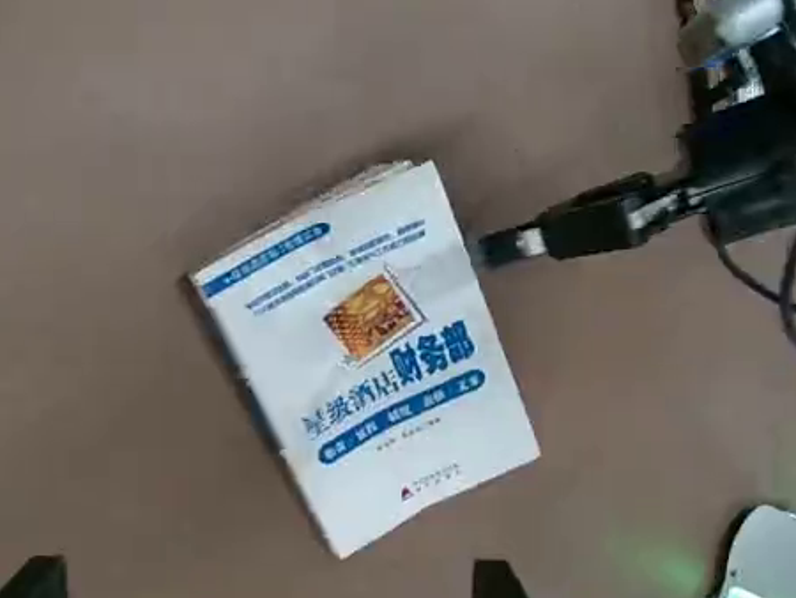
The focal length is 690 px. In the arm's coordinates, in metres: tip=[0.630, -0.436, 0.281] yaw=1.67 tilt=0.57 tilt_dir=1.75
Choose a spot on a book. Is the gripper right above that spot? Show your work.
Book: at (349, 310)
Spot straight below the gripper: (38, 399)
Gap right in the image ≈ 0.190 m
Gap up in the image ≈ 0.047 m
Image right, in the arm's axes = (cos(yaw), sin(yaw)) = (cos(1.67), sin(1.67)) = (-0.099, 0.995)
Image up, in the arm's axes = (-sin(yaw), cos(yaw)) = (-0.995, -0.099)
Move = gap right · image right + gap up · image up = 0.190 · (-0.099, 0.995) + 0.047 · (-0.995, -0.099) = (-0.066, 0.184) m
Target = tip + move = (0.630, -0.436) + (-0.066, 0.184) = (0.564, -0.252) m
Length of the move = √((-0.066)² + 0.184²) = 0.195 m
Lined up (within 0.02 m)? 0.195 ≥ 0.02, so no
